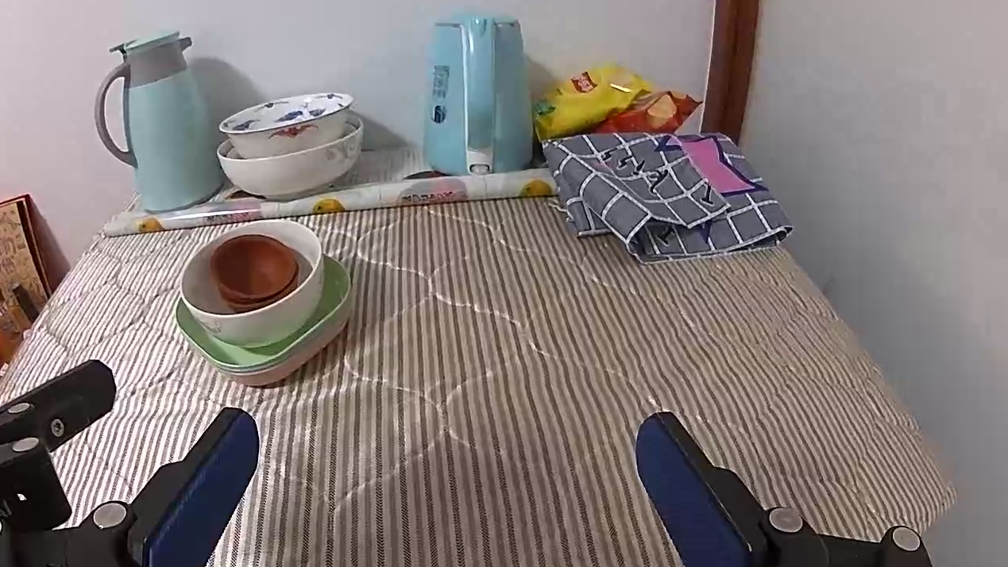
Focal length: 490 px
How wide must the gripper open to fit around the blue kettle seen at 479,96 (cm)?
13.1 centimetres
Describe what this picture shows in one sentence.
A gripper with two blue-padded fingers faces a striped, quilted surface holding stacked bowls, a pale blue jug, a light blue kettle, a patterned roll, bright snack-like packets and a folded checked cloth.
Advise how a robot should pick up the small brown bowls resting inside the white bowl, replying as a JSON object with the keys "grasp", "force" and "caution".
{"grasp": "pinch the rim from above with one finger inside and one outside", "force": "gentle but firm", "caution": "lift straight up slowly so the white bowl around them is not knocked or tipped"}
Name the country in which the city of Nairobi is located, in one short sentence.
Nairobi is in Kenya.
